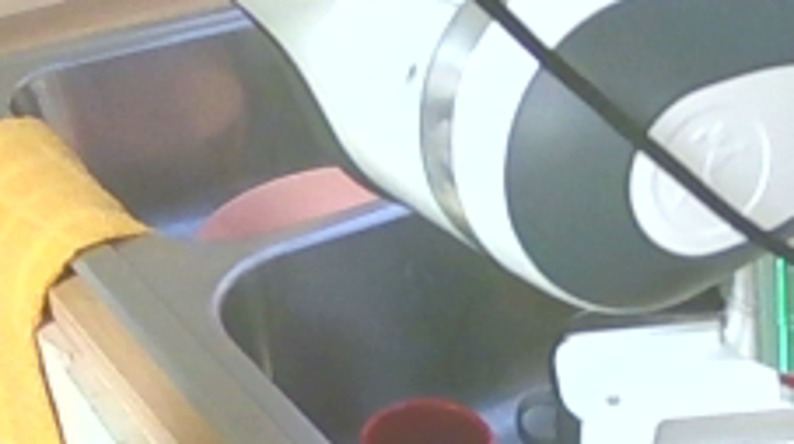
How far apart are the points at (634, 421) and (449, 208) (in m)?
0.131
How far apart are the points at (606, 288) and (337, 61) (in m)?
0.123
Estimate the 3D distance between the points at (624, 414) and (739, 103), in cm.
15.8
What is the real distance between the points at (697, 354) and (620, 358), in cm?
2.6
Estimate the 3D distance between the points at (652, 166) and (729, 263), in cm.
3.7
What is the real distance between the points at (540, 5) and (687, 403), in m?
0.171
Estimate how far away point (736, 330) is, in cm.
45.3
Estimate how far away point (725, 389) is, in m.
0.469
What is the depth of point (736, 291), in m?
0.442
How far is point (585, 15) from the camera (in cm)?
33.7
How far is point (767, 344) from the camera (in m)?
0.441
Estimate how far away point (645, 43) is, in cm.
33.4
